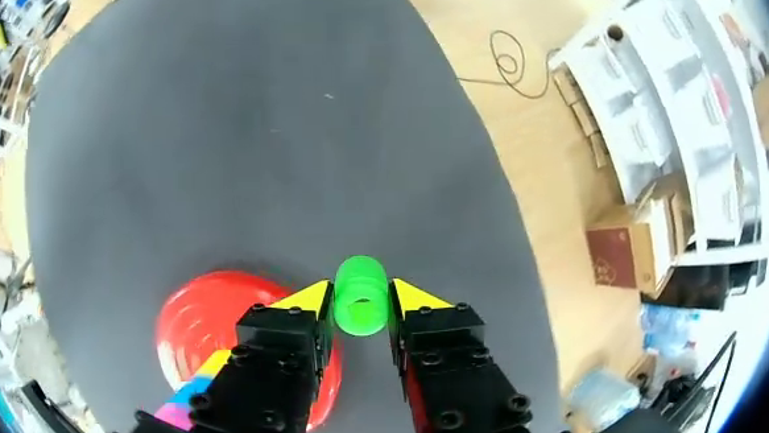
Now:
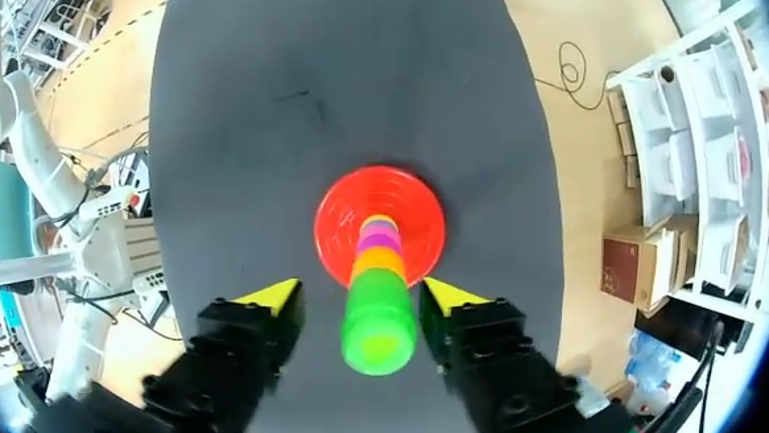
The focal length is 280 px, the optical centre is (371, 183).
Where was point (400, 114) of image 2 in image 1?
[230, 178]
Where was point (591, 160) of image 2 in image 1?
[551, 152]
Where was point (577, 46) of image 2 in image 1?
[508, 34]
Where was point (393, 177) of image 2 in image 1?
[229, 285]
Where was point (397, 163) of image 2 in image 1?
[238, 257]
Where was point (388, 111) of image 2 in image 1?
[214, 178]
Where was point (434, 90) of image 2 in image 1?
[276, 126]
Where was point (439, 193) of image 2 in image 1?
hidden
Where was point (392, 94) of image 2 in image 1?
[217, 149]
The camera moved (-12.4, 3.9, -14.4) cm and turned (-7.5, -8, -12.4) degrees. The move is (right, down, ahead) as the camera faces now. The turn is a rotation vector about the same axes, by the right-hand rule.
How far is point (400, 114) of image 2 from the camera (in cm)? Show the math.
In image 1: (230, 178)
Lens distortion: too large to triangulate
Estimated depth ≈ 37.6 cm
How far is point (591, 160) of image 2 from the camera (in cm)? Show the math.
In image 1: (551, 152)
Lens distortion: too large to triangulate
Estimated depth ≈ 104.3 cm
